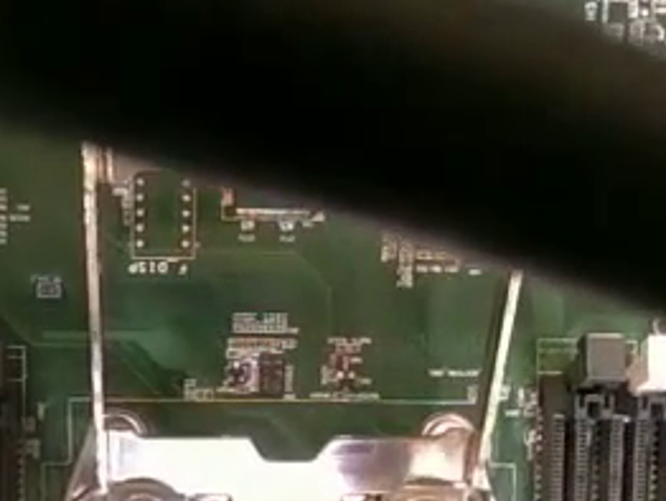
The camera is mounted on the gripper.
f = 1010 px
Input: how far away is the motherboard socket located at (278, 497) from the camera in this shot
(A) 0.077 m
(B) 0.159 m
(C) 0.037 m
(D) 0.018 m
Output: (B)
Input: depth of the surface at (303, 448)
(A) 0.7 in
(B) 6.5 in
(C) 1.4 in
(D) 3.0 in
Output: (B)
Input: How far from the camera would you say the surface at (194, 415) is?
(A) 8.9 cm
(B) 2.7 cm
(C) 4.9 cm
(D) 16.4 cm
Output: (D)
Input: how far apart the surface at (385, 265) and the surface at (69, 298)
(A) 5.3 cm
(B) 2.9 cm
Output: (A)
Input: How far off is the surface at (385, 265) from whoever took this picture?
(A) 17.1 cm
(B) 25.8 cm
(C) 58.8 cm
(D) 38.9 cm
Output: (A)
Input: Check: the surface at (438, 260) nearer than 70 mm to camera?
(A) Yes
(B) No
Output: (B)
